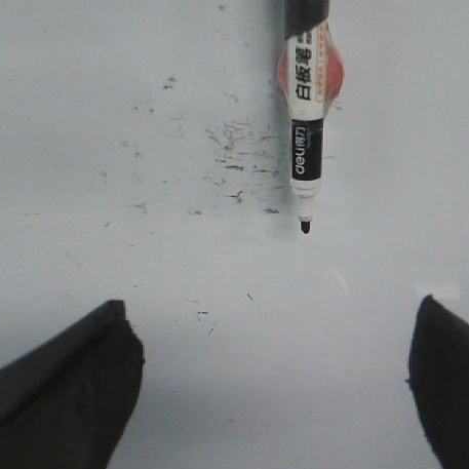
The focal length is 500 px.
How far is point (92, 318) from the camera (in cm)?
10.1
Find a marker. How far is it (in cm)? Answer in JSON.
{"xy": [310, 133], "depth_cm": 21.8}
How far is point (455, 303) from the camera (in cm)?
29.5
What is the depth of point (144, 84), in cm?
23.3
